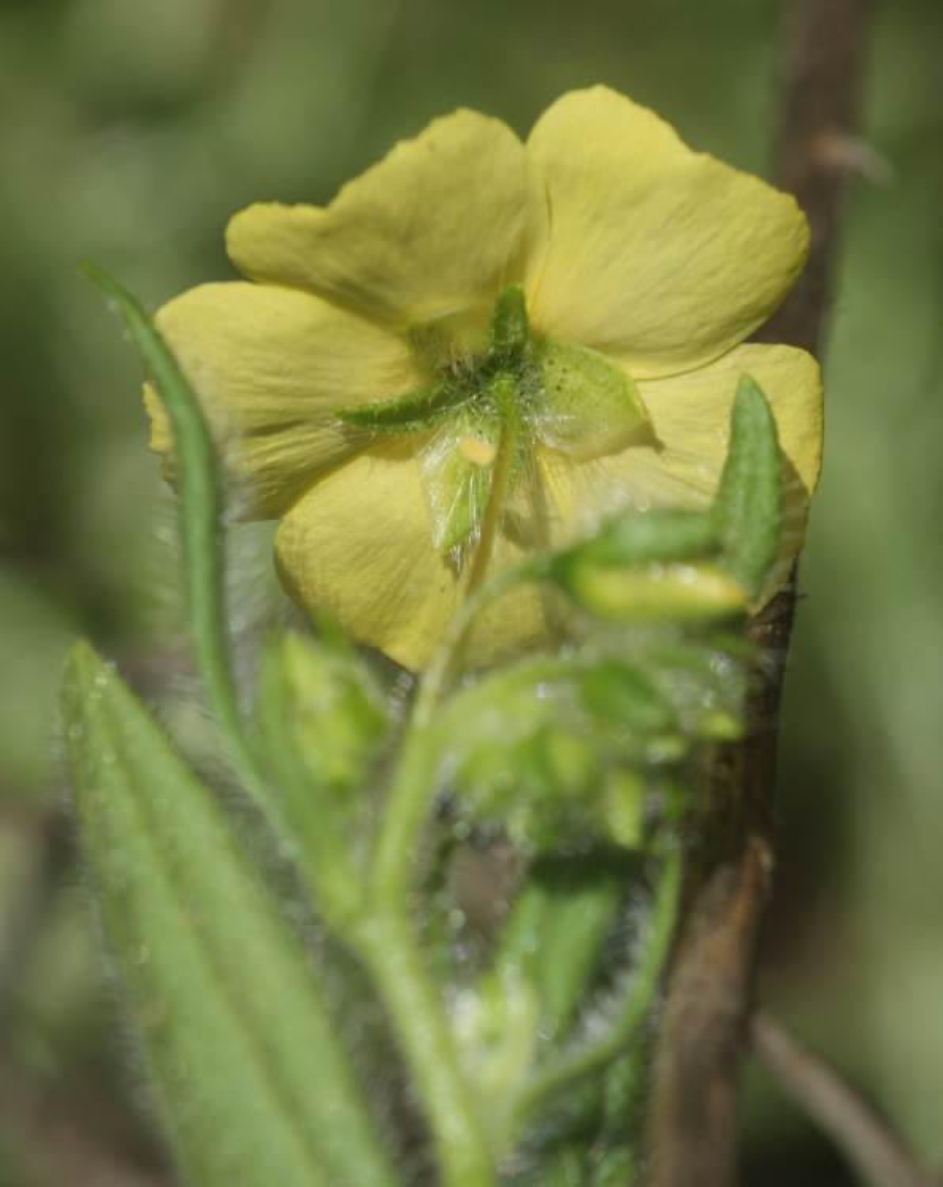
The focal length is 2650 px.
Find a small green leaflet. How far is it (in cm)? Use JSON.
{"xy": [750, 490], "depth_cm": 7.5}
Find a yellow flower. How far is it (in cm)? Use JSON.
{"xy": [439, 335], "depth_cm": 9.0}
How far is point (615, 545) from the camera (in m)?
0.070
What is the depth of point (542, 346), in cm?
9.0
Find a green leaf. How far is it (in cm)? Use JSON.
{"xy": [192, 517], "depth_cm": 7.7}
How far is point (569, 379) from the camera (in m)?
0.090
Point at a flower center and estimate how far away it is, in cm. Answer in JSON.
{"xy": [496, 403], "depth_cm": 9.0}
